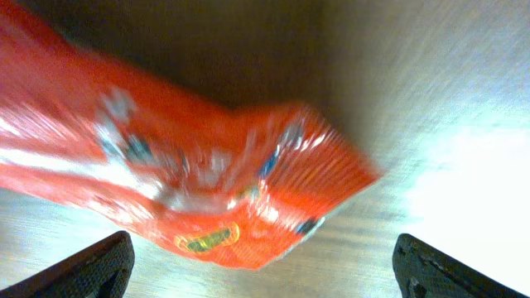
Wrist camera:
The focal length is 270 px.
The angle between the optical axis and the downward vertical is 31 degrees.
